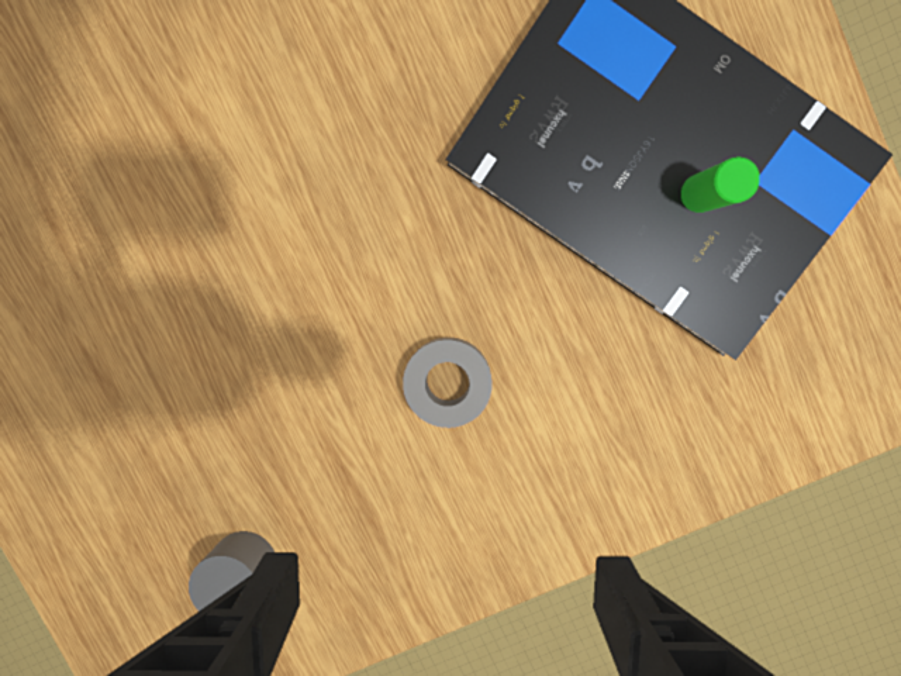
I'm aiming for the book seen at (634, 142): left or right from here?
right
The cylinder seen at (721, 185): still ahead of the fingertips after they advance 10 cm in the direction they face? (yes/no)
yes
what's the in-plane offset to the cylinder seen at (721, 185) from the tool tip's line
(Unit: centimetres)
15.6 cm right / 10.5 cm up
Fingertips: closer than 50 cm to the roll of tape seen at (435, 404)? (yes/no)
yes
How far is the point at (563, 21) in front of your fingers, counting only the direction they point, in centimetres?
27.6 cm
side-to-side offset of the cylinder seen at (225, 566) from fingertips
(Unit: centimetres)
15.9 cm left
